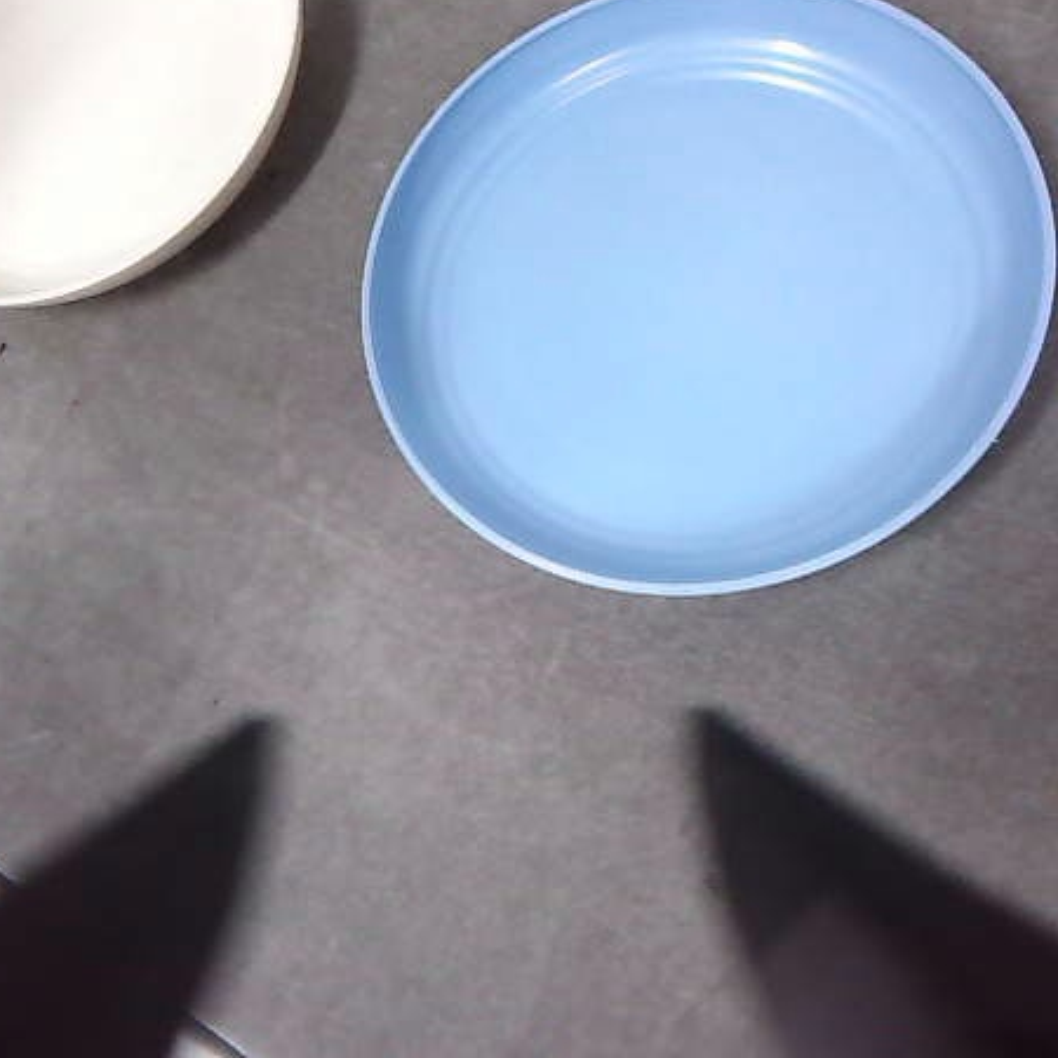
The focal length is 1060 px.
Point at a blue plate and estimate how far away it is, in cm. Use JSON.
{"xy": [713, 276], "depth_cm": 33.4}
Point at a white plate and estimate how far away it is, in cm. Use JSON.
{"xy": [67, 106], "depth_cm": 41.6}
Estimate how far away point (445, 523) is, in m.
0.340
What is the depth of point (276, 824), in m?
0.325
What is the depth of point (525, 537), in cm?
31.3
